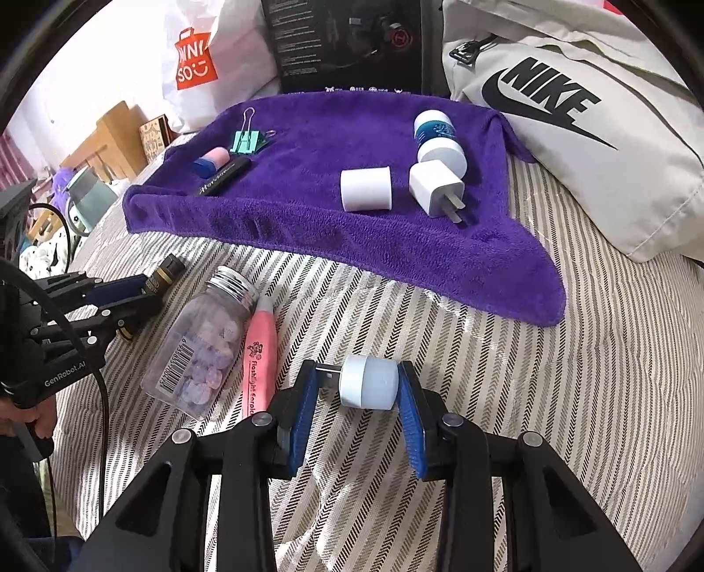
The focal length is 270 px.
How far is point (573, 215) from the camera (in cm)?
16.7
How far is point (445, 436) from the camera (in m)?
0.07
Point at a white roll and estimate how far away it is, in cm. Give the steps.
Position in the image: (365, 189)
Opposite edges: (340, 190), (391, 188)
Size in pixels = sqrt((391 - 340)**2 + (190 - 188)**2) = 51 px
True size ~ 3.1 cm
Distance from the camera = focal length * true size / size in pixels = 270 * 3.1 / 51 = 16.4 cm
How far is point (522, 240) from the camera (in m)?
0.11
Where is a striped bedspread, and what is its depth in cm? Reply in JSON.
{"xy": [504, 386], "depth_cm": 11.7}
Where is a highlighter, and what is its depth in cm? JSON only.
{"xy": [260, 342], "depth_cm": 13.1}
